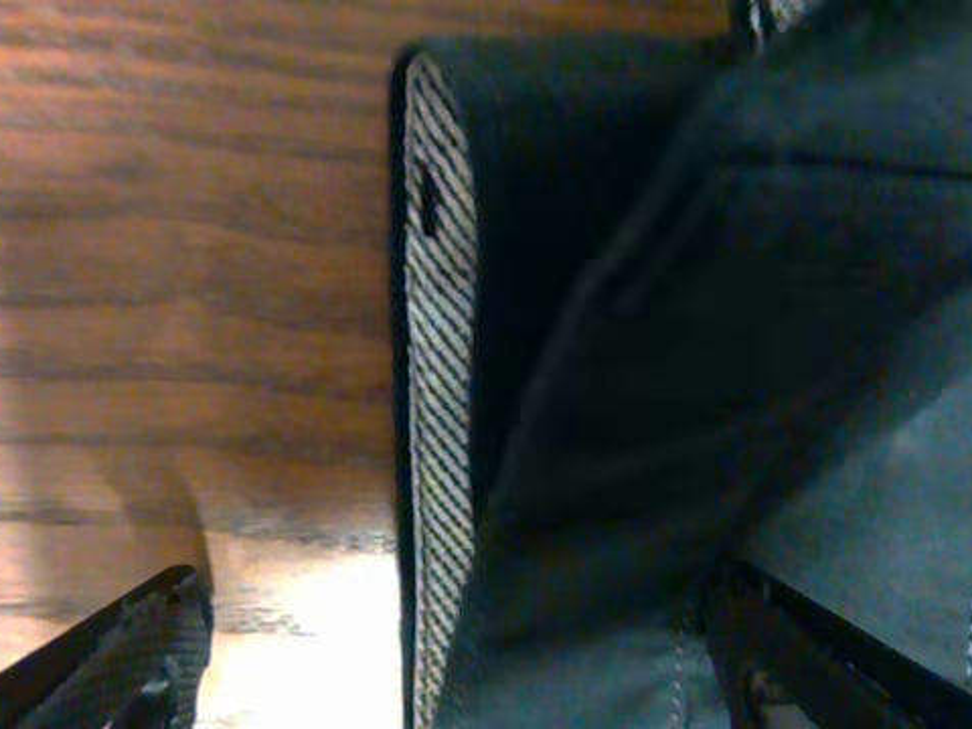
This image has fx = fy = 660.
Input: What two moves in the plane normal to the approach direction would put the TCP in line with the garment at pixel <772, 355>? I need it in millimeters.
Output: 49 mm right, then 29 mm up
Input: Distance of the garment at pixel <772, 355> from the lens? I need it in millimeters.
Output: 101 mm
